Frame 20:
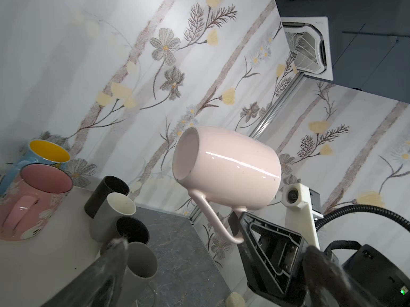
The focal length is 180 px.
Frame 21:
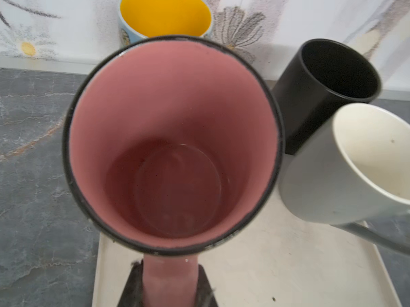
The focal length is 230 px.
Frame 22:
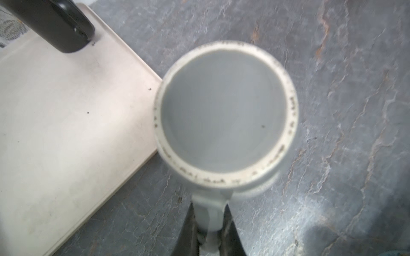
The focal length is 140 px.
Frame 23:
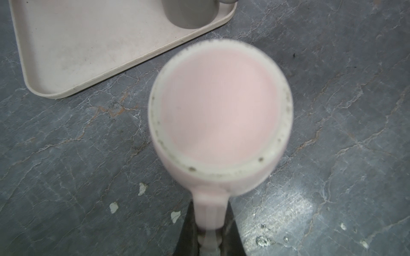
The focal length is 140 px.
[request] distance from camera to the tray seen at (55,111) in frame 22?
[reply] 228 millimeters.
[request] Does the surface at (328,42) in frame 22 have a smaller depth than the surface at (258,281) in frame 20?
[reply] No.
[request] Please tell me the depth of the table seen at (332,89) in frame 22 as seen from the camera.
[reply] 194 millimeters.
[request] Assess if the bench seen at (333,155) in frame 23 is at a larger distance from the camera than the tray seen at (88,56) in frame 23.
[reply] No.
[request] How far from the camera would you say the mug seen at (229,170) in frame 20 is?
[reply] 163 millimeters.
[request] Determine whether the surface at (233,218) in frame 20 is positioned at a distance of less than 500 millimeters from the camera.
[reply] Yes.
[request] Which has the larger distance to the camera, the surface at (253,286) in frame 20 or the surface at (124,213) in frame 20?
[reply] The surface at (124,213) in frame 20.
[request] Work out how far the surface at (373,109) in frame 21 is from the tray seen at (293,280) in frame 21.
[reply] 157 millimeters.
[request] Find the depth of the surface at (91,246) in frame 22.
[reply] 163 millimeters.
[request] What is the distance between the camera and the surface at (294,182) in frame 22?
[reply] 163 millimeters.
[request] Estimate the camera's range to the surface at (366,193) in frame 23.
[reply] 141 millimeters.
